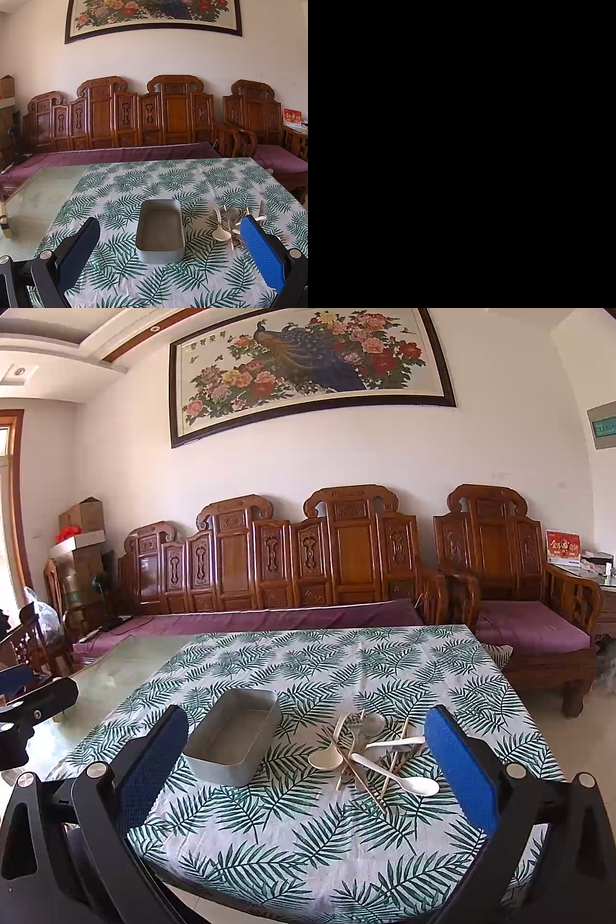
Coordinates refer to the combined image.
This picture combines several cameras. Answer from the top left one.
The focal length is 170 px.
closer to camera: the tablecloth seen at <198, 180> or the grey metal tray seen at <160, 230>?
the grey metal tray
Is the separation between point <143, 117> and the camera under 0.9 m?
no
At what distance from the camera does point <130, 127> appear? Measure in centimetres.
about 158.0 cm
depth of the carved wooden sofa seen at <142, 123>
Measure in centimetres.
about 157.3 cm
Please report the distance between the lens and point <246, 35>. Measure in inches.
about 51.1 in
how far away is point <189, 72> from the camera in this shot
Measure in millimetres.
about 1496 mm
